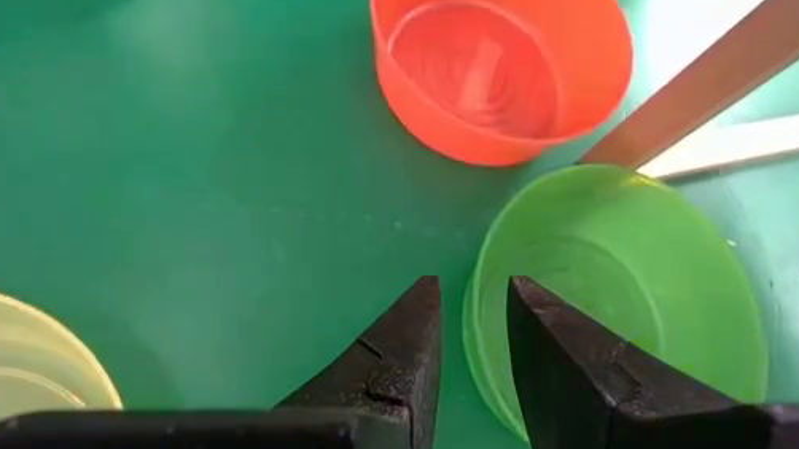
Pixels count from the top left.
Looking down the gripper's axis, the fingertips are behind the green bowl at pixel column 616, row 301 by 11 centimetres.
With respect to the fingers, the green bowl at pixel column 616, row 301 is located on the right.
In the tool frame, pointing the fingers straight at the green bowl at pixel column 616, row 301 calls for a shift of 7 centimetres right and 6 centimetres down.
